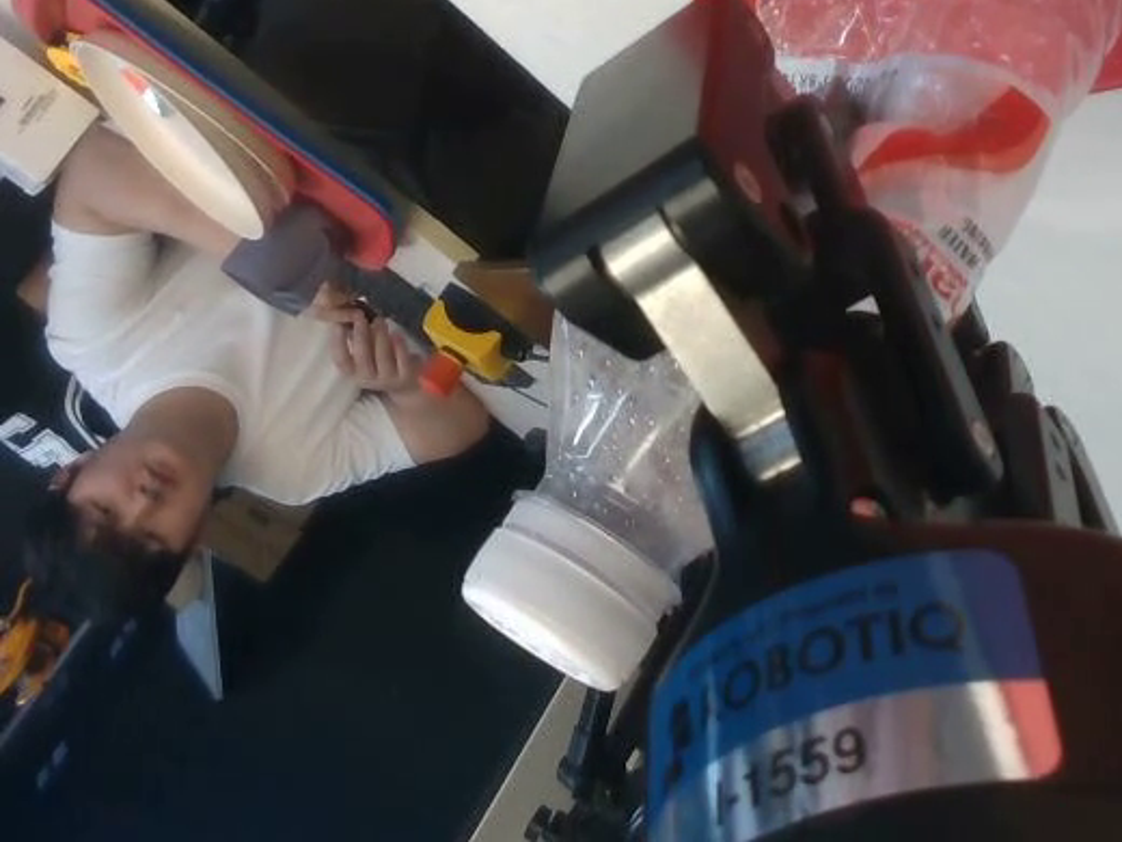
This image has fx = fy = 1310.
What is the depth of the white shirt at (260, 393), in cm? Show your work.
Real span: about 53.0 cm
Edge pixels: (52, 280), (397, 468)
Apparent span = sqrt((397 - 52)^2 + (468 - 280)^2) = 393 px
Distance from the camera = focal length * real span / apparent span = 1310 * 53.0 / 393 = 176.7 cm
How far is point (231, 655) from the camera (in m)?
3.069
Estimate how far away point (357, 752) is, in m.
2.869
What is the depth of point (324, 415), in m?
1.881
